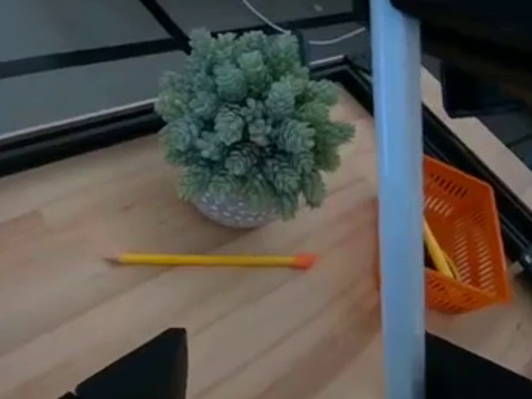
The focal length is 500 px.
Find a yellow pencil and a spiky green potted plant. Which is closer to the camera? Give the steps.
Yellow pencil: pixel (300, 260), depth ≈ 44.2 cm
Spiky green potted plant: pixel (251, 135), depth ≈ 34.1 cm
Comparison: 34.1 < 44.2
Closer: spiky green potted plant
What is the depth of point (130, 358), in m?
0.089
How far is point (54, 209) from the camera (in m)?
0.386
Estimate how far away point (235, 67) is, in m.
0.344
